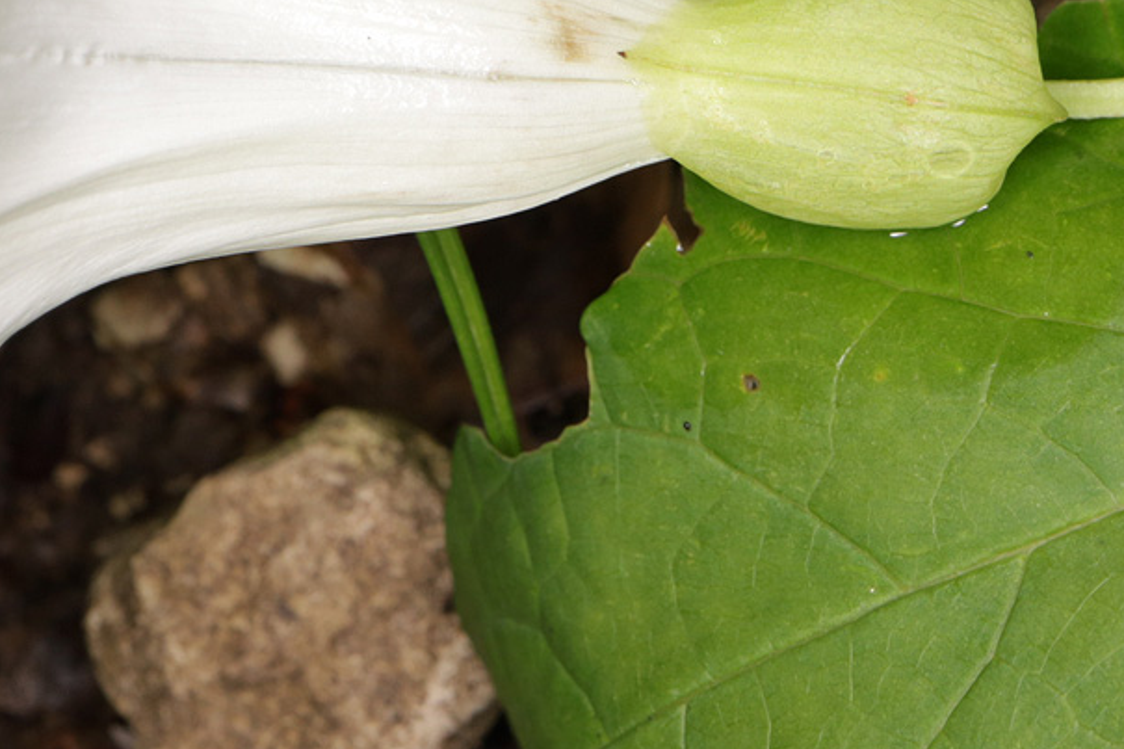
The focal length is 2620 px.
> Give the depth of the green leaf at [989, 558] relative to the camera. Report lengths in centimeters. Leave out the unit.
14.4
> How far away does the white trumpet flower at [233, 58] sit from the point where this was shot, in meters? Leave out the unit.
0.135
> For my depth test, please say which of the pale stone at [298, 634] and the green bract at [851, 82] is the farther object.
pale stone
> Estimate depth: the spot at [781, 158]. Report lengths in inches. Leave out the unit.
5.6
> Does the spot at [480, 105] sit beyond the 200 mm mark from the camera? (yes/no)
No
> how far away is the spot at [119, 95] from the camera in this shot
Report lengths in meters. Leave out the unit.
0.132
